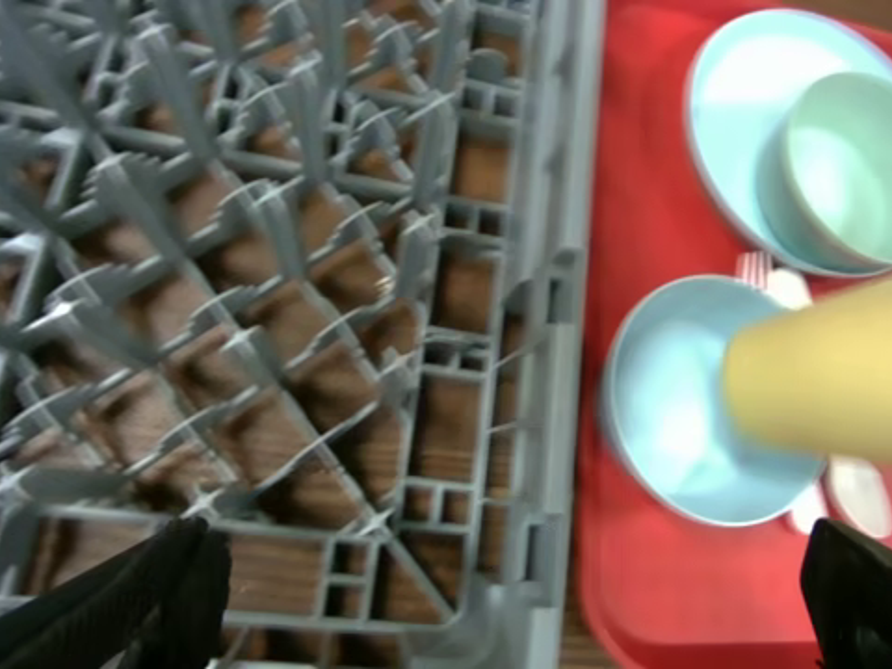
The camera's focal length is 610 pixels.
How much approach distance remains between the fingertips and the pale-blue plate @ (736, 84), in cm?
about 35.2 cm
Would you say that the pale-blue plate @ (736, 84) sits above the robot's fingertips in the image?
yes
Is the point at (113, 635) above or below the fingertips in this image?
below
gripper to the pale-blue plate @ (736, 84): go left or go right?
right
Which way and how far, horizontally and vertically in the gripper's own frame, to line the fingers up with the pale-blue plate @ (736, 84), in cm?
14.3 cm to the right, 4.8 cm up
